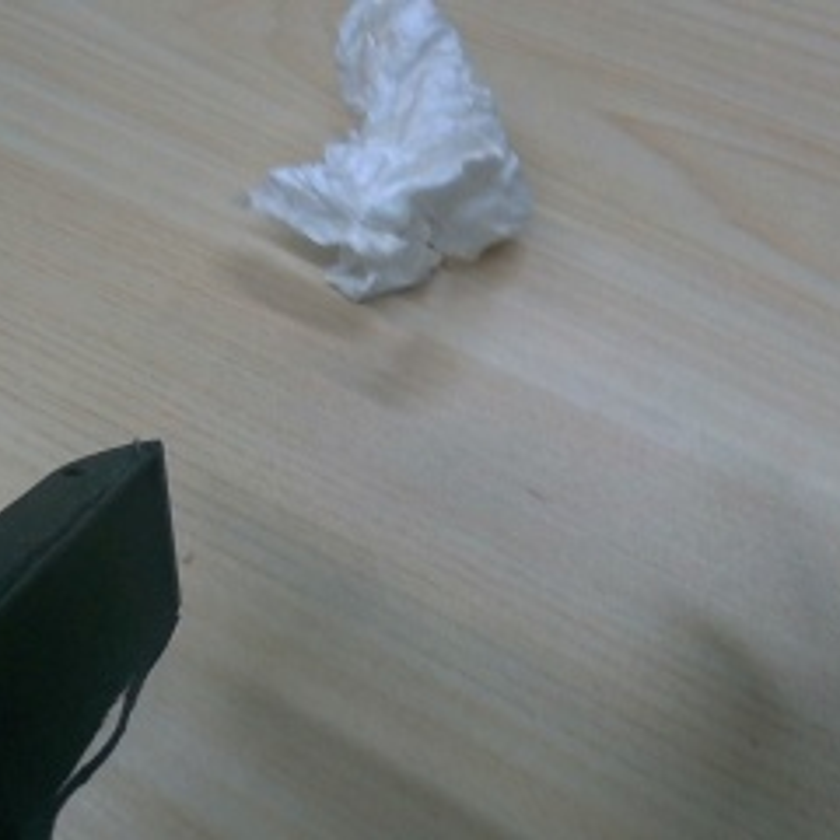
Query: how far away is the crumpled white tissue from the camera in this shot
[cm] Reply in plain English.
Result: 12.4 centimeters, roughly.
